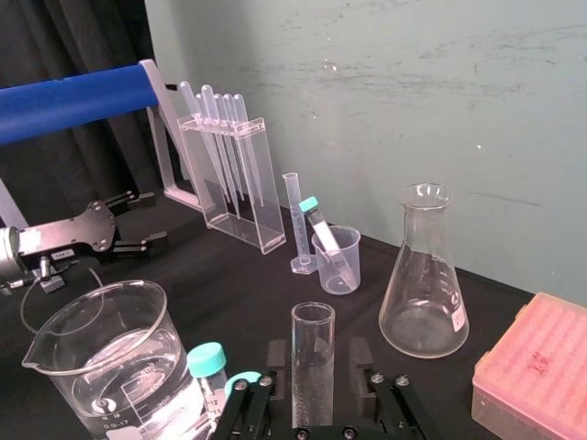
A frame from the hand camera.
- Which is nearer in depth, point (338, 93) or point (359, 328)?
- Point (359, 328) is closer.
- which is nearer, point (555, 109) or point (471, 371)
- The nearer one is point (471, 371).
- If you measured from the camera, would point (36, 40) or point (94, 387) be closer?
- Point (94, 387) is closer to the camera.
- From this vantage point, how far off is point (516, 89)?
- Point (516, 89) sits about 53.9 centimeters away.
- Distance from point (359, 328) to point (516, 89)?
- They're about 44.0 centimeters apart.
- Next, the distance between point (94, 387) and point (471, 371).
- Looks like 29.8 centimeters.
